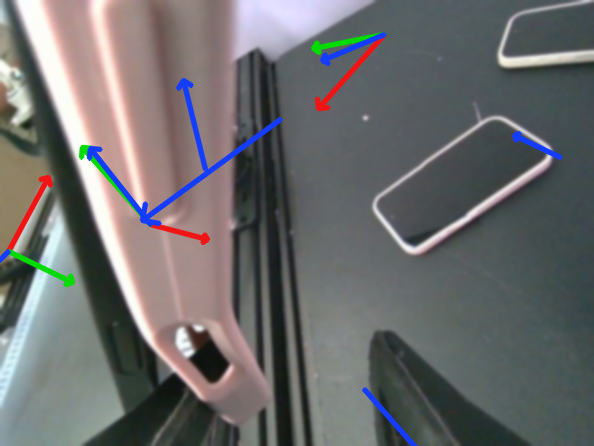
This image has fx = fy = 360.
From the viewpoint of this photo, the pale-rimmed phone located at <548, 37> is 0.372 metres away.
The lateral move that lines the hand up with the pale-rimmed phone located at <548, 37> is 0.254 metres right.
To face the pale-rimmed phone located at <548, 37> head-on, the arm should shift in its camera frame up.
